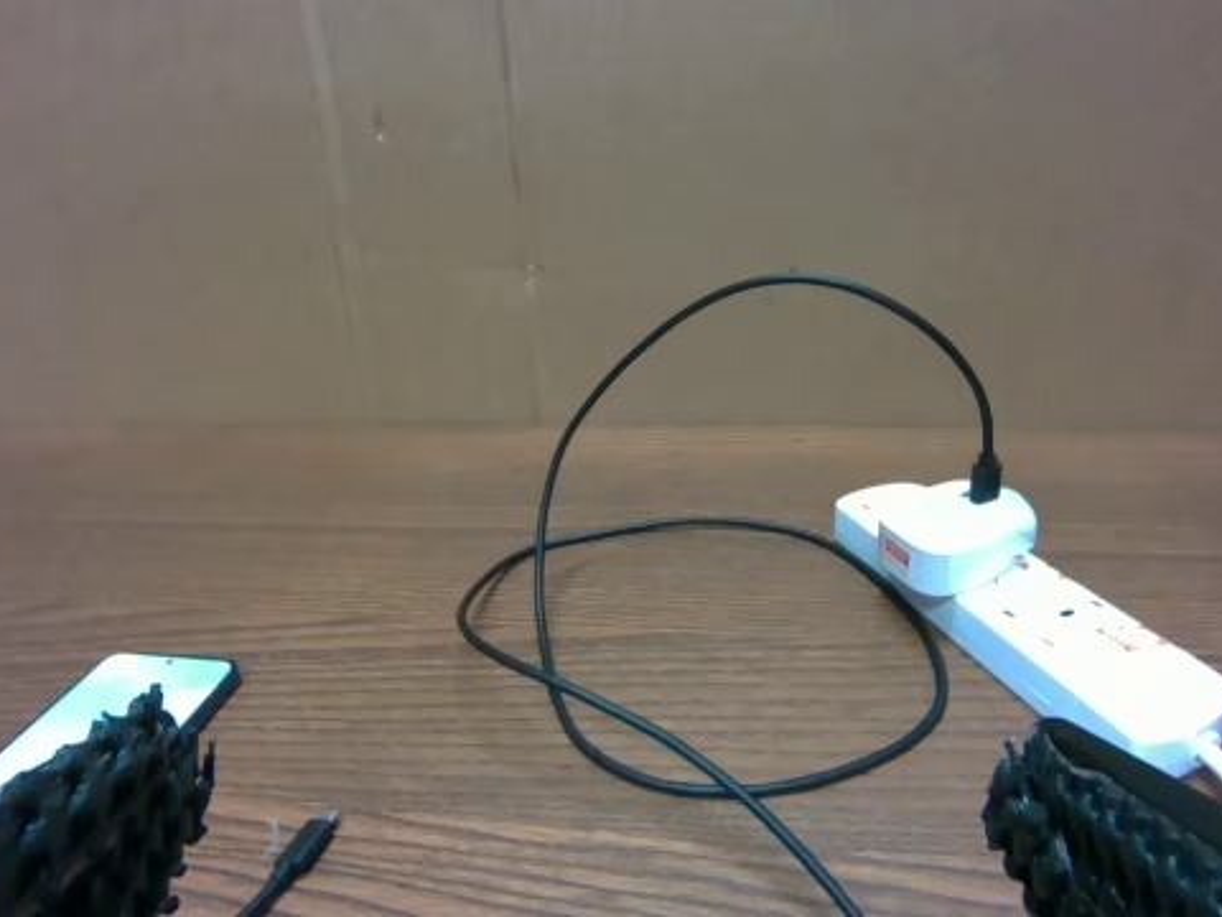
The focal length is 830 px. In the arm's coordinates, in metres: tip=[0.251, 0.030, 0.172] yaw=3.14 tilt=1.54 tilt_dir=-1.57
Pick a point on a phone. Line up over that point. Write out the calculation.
Phone: at (199, 678)
Where the gripper would land: below the image
Gap right in the image ≈ -0.207 m
Gap up in the image ≈ 0.227 m
Image right, in the arm's axes = (cos(yaw), sin(yaw)) = (cos(3.14), sin(3.14)) = (-1.000, 0.002)
Image up, in the arm's axes = (-sin(yaw), cos(yaw)) = (-0.002, -1.000)
Move = gap right × image right + gap up × image up = -0.207 × (-1.000, 0.002) + 0.227 × (-0.002, -1.000) = (0.207, -0.227) m
Goal = tip + move = (0.251, 0.030) + (0.207, -0.227) = (0.458, -0.197) m
Distance to move = √(0.207² + (-0.227)²) = 0.307 m
Lined up to begin with (within 0.02 m)? 0.307 ≥ 0.02, so no
